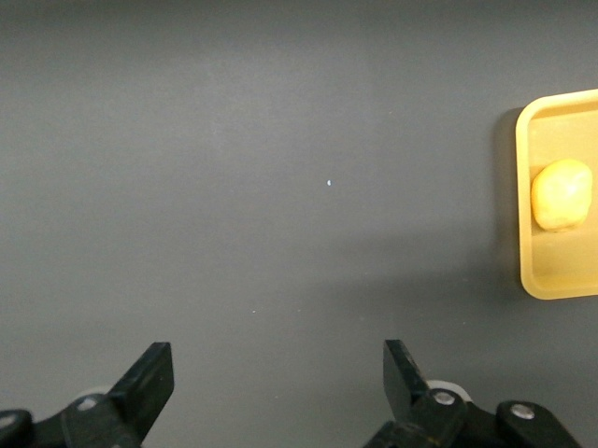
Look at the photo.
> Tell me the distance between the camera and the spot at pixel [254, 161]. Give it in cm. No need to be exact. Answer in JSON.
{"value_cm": 50}
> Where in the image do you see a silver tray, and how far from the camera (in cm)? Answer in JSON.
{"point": null, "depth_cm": null}
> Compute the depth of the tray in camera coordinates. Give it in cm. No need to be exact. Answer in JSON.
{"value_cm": 50}
